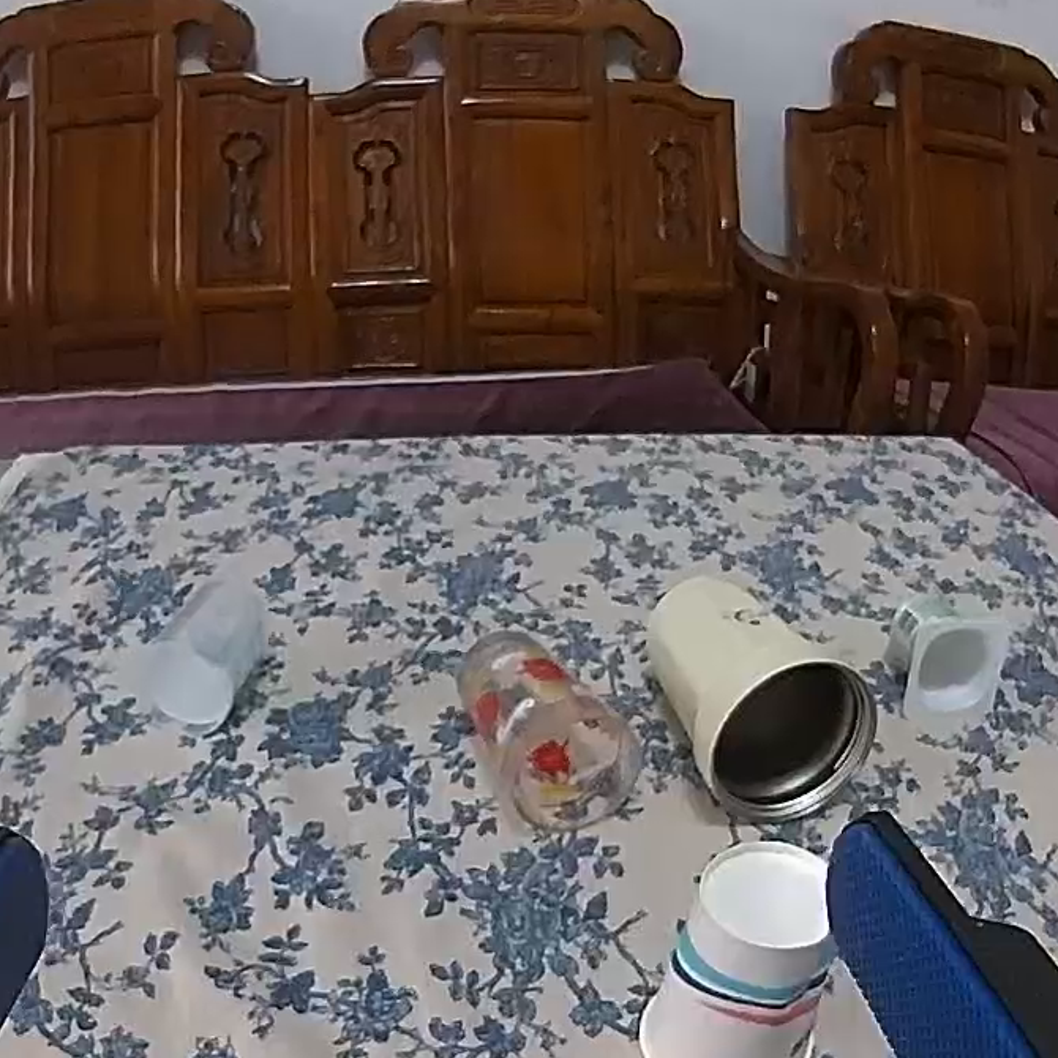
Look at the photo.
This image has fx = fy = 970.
Q1. Set the gripper width for the cup at pixel (x=788, y=768): how wide is it, in centimeters? No need to be exact.
A1. Roughly 8 centimeters

